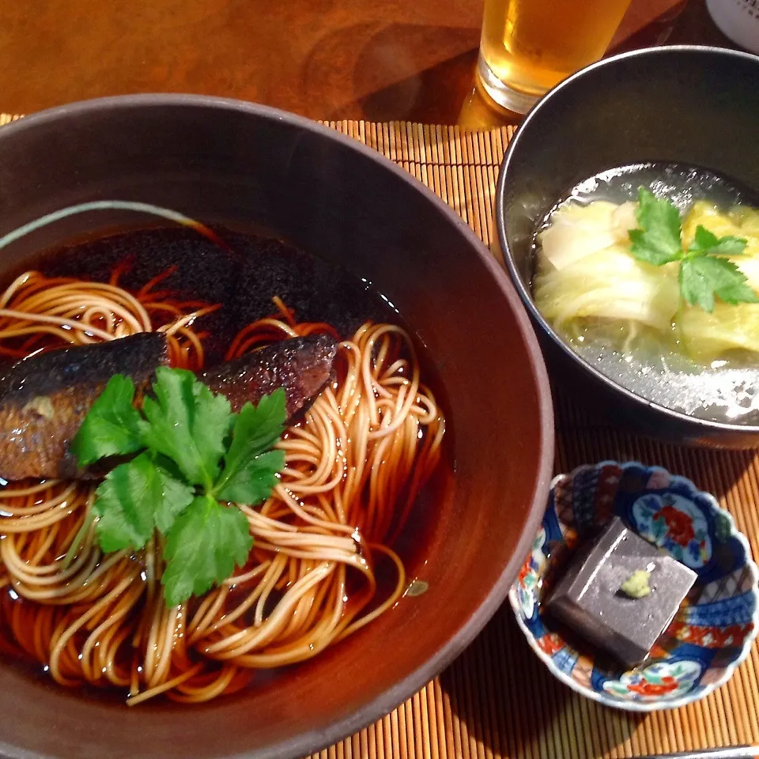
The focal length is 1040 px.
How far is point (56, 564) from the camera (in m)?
0.340
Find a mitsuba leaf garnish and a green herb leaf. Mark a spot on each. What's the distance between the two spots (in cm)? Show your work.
Mitsuba leaf garnish: at (180, 473), depth ≈ 32.0 cm
Green herb leaf: at (186, 424), depth ≈ 32.3 cm
Difference across the image ≈ 1.5 cm
Depth difference = 32.3 − 32.0 = 0.3 cm
Total distance = √(difference across the image² + depth difference²) = √(1.5² + 0.3²) = 1.5 cm
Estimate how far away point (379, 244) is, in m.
0.366
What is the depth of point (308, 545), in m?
0.352
